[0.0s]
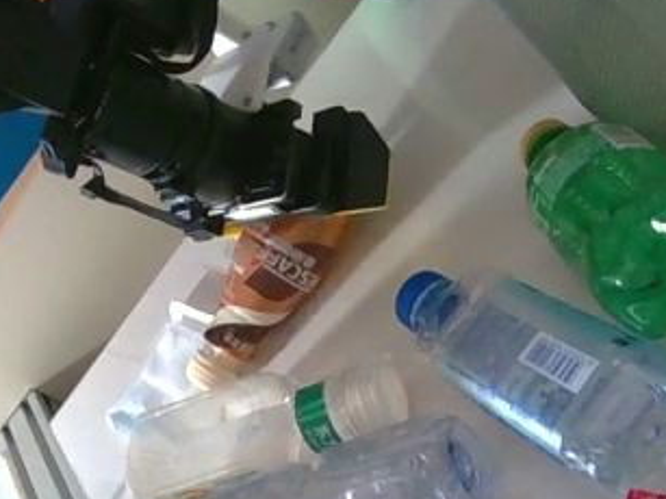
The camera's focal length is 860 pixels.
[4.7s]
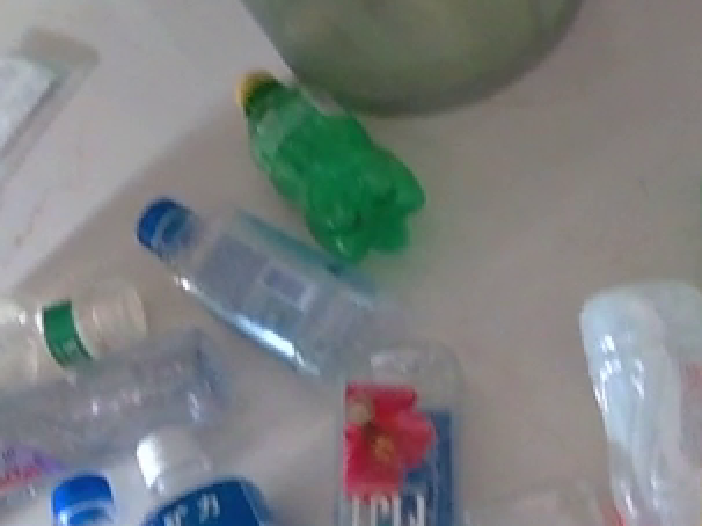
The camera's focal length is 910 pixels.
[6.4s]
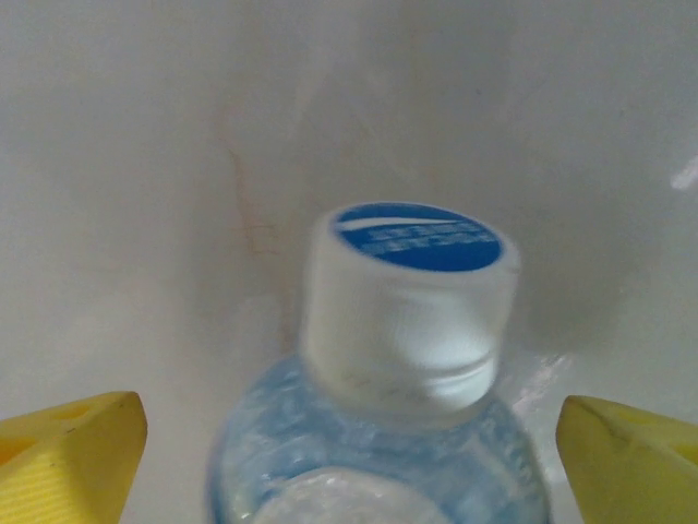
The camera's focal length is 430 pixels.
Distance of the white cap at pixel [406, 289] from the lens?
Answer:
Around 74 mm
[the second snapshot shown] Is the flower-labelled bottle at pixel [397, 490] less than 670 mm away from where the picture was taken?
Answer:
Yes
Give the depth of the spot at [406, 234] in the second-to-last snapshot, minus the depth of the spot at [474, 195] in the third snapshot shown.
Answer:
399 mm
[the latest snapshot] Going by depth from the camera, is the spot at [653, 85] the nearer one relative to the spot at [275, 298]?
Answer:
Yes
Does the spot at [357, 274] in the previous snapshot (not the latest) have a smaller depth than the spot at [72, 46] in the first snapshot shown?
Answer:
No
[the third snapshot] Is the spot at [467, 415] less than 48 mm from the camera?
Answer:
No
